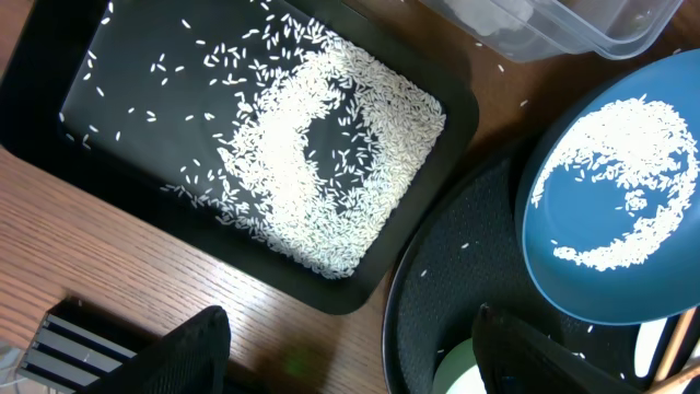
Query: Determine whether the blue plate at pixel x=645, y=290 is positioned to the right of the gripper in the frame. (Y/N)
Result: Y
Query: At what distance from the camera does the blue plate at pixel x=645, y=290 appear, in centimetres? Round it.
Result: The blue plate at pixel x=645, y=290 appears at a camera distance of 29 centimeters.
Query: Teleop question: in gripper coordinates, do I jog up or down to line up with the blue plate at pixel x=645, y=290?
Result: For pointing at the blue plate at pixel x=645, y=290, the required vertical shift in the gripper's frame is down.
